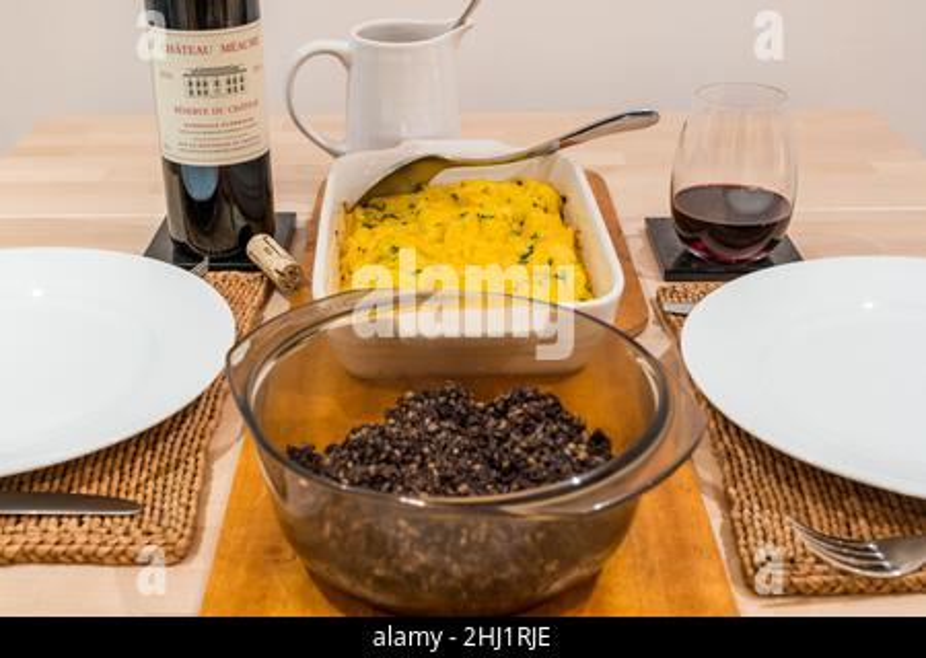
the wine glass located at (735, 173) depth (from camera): 112.6 cm
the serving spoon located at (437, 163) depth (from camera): 116.3 cm
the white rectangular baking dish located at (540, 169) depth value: 118.3 cm
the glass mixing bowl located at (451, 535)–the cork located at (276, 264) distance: 33.4 cm
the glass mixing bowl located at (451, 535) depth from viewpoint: 81.7 cm
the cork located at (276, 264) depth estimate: 109.9 cm
